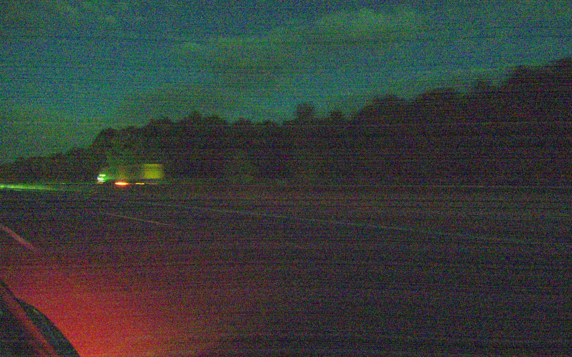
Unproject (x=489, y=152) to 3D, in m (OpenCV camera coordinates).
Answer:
(31.50, -3.64, 45.08)

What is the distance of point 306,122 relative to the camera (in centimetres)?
6830

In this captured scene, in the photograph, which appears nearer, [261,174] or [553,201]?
[553,201]

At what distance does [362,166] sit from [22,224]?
53516mm

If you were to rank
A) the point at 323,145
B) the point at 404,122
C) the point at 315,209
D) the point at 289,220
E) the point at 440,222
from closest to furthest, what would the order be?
1. the point at 440,222
2. the point at 289,220
3. the point at 315,209
4. the point at 404,122
5. the point at 323,145

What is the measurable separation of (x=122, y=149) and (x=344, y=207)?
3082 inches

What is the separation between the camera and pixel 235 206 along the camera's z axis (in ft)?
48.4

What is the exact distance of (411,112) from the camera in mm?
57273

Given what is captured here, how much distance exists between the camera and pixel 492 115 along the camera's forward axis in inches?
2036

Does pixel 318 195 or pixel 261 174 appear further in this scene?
pixel 261 174

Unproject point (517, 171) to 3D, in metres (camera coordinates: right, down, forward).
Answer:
(34.80, -0.82, 43.75)

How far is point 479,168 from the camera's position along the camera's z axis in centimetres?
4838

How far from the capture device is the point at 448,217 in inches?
341

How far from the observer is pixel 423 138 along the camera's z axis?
5061 cm

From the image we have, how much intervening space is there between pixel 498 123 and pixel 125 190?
5318cm

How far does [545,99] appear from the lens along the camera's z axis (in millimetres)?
45824

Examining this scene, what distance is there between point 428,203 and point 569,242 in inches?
128

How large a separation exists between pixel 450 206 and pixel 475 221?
749 mm

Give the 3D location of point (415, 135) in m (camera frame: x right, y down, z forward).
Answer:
(24.02, -7.35, 53.43)

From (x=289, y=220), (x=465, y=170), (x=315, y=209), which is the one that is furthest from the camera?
(x=465, y=170)

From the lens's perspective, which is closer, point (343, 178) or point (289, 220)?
point (289, 220)

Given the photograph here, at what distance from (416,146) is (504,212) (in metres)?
47.6

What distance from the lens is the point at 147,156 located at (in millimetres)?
69280
